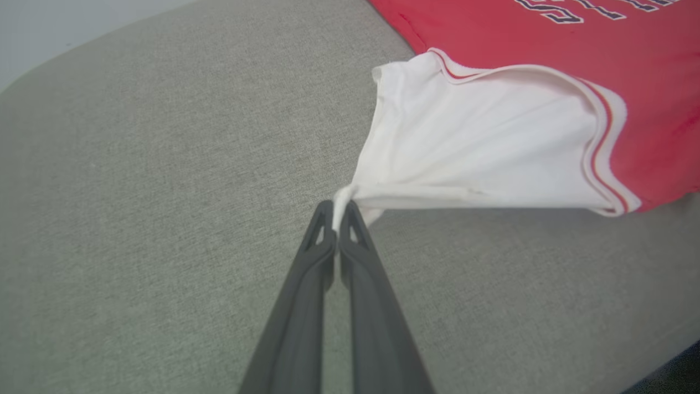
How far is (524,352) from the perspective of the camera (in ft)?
0.425

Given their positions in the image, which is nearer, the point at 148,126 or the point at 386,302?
the point at 386,302

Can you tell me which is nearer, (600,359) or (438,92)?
(600,359)

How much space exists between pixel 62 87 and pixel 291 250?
0.317 meters

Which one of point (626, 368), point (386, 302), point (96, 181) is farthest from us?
point (96, 181)

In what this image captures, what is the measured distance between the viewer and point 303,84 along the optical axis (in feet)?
0.669

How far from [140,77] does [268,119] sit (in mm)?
155

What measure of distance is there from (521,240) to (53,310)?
0.275 m

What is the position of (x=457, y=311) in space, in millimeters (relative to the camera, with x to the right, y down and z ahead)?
(55, 58, 138)

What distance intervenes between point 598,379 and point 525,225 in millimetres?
78

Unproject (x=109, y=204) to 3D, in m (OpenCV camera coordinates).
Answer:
(-0.162, 0.005, 0.174)

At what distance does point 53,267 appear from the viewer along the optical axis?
0.524 ft

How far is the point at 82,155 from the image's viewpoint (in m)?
0.198

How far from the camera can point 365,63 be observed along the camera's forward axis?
207 mm

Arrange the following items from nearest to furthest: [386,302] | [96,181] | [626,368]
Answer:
[386,302]
[626,368]
[96,181]

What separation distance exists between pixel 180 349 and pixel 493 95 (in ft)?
0.745

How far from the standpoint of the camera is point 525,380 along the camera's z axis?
0.124 meters

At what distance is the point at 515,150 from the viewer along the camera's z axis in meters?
0.147

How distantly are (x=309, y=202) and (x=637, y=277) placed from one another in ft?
0.596

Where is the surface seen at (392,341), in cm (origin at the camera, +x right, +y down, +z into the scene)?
(0.9, 2.9, 5.5)

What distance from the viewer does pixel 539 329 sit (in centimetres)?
13.2

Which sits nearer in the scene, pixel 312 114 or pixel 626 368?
pixel 626 368

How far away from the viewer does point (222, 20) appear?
272 millimetres
